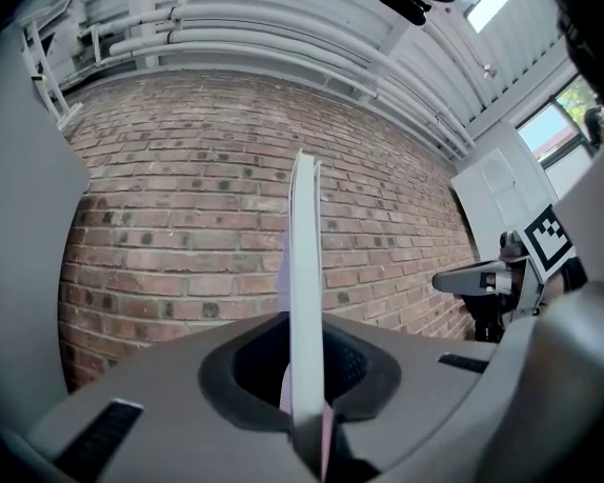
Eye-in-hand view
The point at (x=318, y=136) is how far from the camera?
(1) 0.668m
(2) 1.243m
1
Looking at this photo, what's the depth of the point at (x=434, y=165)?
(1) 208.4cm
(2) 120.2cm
2
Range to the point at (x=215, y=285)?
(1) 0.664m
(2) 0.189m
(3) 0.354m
3
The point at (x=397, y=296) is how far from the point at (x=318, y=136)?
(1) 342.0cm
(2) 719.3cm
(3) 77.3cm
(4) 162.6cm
3
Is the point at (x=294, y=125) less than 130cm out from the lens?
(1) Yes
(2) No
1
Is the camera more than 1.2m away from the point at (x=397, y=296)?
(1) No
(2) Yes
1
